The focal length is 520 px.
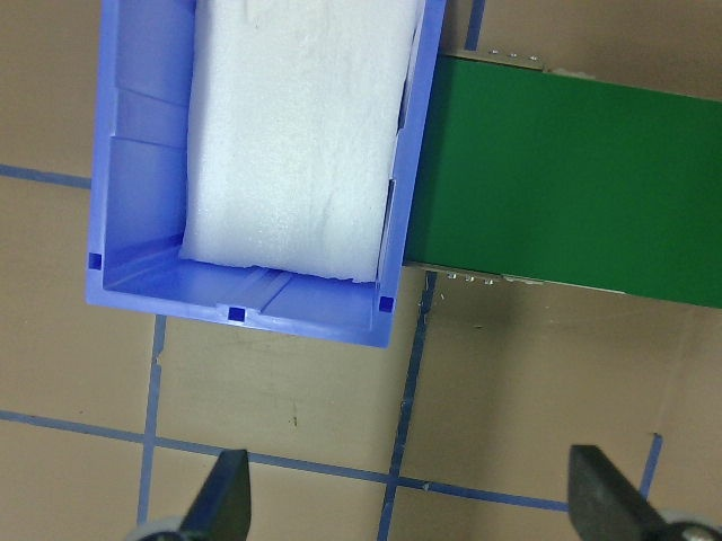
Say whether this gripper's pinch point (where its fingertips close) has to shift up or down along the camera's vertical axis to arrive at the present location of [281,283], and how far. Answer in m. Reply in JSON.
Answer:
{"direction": "up", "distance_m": 0.049}

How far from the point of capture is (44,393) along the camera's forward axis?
0.50 meters

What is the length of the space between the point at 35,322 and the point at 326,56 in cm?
36.3

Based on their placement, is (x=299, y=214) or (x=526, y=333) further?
(x=526, y=333)

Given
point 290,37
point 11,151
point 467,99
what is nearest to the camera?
point 467,99

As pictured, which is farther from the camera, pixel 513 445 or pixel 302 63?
pixel 513 445

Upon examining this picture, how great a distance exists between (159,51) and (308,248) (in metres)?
0.18

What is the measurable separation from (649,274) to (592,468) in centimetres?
30.8

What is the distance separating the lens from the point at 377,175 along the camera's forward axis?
1.390ft

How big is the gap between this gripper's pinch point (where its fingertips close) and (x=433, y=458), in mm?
368

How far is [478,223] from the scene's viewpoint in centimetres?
38.9

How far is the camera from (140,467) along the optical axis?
51.5cm

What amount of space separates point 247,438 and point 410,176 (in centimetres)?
32.1

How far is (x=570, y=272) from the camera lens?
39.3 cm

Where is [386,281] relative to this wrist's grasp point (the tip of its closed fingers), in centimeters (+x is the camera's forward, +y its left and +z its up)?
(17.3, -0.2, 5.2)

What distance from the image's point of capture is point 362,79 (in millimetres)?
410

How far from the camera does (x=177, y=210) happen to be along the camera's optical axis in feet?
1.42

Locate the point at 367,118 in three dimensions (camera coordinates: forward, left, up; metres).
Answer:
(0.416, -0.003, 0.122)

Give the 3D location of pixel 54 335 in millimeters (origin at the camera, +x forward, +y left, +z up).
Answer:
(493, 292, -59)

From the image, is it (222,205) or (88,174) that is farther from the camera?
(88,174)

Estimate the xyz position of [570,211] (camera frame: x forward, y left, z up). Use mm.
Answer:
(385, -152, 45)

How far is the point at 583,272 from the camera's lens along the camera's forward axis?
392mm

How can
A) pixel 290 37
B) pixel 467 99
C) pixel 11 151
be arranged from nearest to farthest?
pixel 467 99 → pixel 290 37 → pixel 11 151

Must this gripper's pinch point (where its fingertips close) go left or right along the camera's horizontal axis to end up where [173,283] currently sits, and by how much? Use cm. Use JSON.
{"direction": "left", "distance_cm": 15.0}

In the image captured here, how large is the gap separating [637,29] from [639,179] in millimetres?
143

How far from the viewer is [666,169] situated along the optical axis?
379 mm

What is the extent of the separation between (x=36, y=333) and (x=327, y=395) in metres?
0.28
